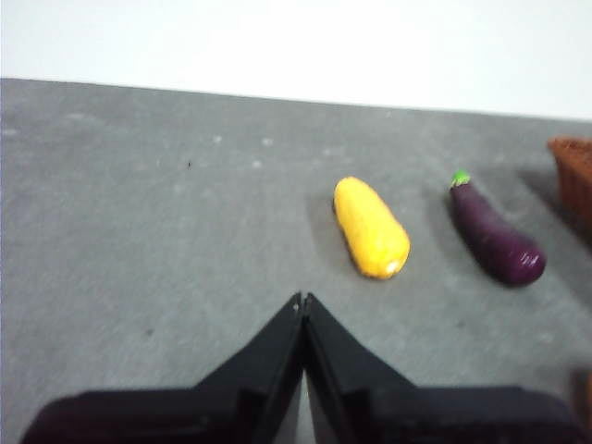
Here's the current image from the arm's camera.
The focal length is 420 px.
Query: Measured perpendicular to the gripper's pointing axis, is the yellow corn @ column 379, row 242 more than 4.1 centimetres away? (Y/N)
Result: Y.
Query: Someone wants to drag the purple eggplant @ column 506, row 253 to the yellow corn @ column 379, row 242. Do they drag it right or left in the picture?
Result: Left.
